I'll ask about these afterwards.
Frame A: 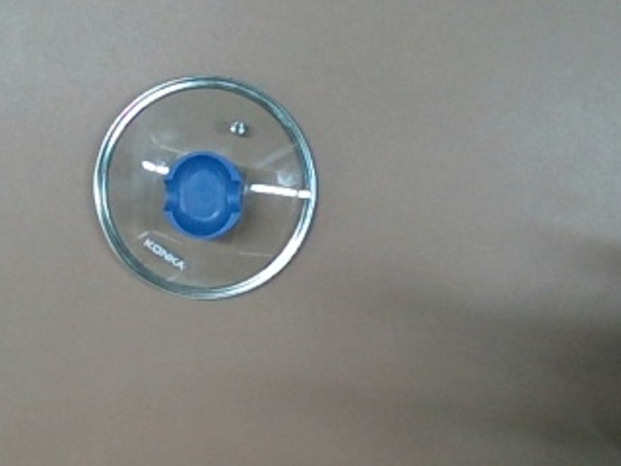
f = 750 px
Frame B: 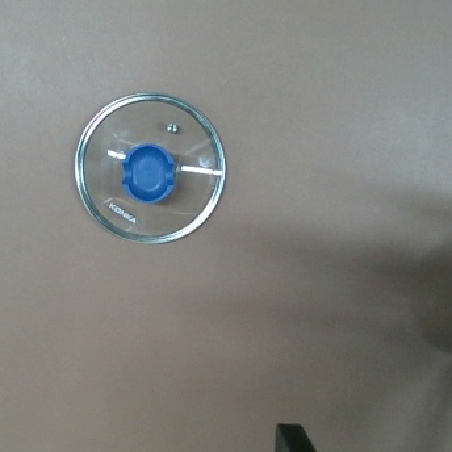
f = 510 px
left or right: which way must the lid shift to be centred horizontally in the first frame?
Right

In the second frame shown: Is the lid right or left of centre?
Left

